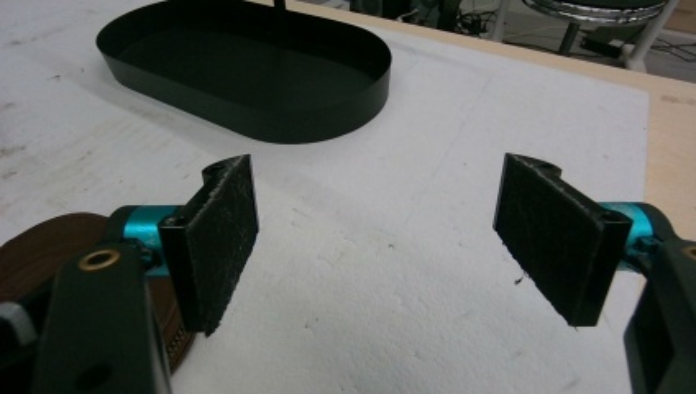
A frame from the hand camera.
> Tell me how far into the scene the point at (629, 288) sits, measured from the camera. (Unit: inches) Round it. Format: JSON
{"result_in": 7}
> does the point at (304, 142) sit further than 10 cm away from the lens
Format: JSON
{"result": true}
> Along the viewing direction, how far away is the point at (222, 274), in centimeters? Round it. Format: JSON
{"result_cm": 9}
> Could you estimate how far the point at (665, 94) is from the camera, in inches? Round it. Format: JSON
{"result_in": 12}
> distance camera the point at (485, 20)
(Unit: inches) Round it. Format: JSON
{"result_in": 72}
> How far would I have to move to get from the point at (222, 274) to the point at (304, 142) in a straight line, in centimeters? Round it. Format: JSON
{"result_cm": 18}
